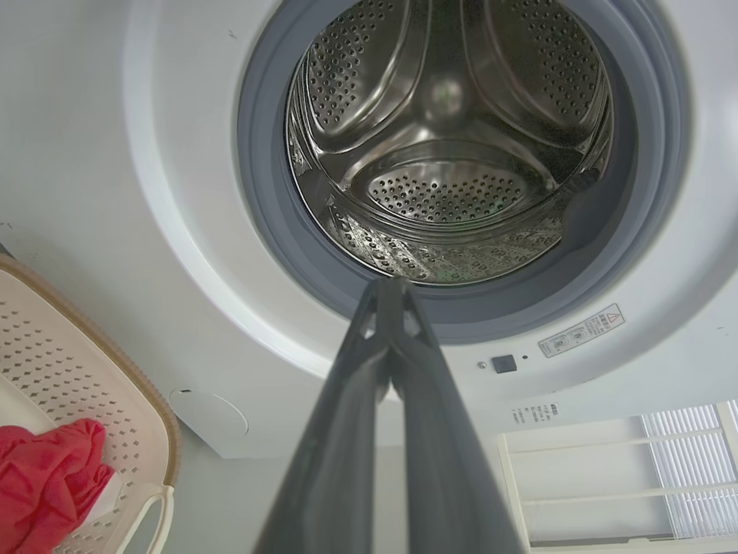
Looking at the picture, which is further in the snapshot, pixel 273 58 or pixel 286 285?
pixel 286 285

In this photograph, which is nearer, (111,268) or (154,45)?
(154,45)

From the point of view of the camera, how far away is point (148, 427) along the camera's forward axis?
0.419 metres

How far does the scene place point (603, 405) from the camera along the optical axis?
0.387 meters

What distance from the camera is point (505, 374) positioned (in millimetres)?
411

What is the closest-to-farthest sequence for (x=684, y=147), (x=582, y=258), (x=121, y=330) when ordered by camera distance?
(x=684, y=147), (x=582, y=258), (x=121, y=330)

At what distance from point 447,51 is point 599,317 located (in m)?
0.455

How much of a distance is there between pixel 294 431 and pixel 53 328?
0.293 metres

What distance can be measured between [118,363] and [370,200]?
0.503 metres

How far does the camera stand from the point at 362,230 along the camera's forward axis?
28.89 inches

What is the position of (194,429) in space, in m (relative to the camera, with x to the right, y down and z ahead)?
(-0.250, 0.220, 0.569)

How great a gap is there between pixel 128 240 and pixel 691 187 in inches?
19.19

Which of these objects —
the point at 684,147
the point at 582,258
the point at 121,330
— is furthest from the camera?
the point at 121,330

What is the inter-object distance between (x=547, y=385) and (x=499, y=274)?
129 mm

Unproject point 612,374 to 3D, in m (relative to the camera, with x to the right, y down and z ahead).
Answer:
(0.240, 0.097, 0.358)

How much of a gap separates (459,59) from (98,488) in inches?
27.95

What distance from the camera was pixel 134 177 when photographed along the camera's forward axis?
0.334m

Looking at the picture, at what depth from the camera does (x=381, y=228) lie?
755 mm

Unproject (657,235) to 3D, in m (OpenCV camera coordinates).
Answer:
(0.236, -0.033, 0.291)

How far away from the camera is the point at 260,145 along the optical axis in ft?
1.043

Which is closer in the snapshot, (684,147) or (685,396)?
(684,147)

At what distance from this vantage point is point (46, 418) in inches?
16.82

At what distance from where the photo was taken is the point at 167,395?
1.734ft
